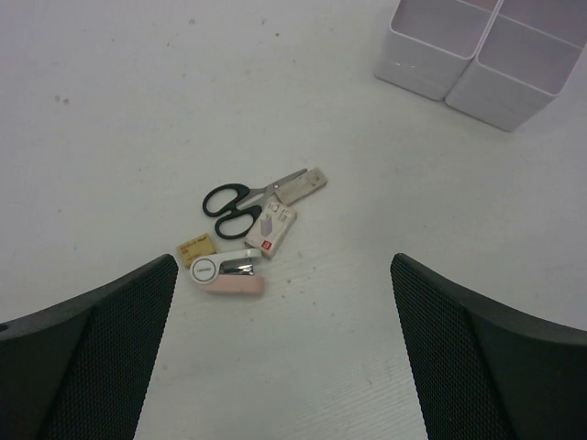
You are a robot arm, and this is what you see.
> How far ahead along the tool axis is the yellow eraser at pixel [193, 249] from the TCP?
Options: 8.1 centimeters | 19.6 centimeters | 5.2 centimeters | 12.6 centimeters
12.6 centimeters
> How far ahead along the tool axis is the pink stapler at pixel [223, 274] from the TCP?
Options: 10.0 centimeters | 21.7 centimeters
10.0 centimeters
> Does the end effector need a leftward or rightward shift to align with the yellow eraser at pixel [193, 249]?
Options: left | right
left
> how far left-right is the pink stapler at pixel [223, 274] relative to the hand
Options: 6.0 centimeters to the right | 6.0 centimeters to the left
6.0 centimeters to the left
